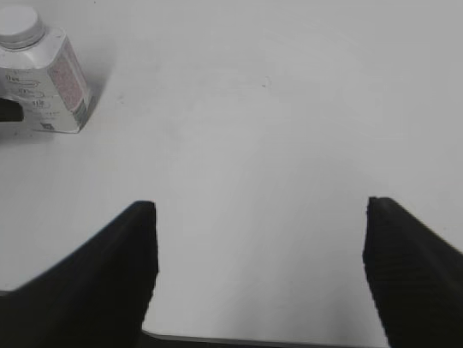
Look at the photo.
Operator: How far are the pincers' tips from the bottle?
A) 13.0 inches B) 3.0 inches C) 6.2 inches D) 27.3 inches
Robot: A)
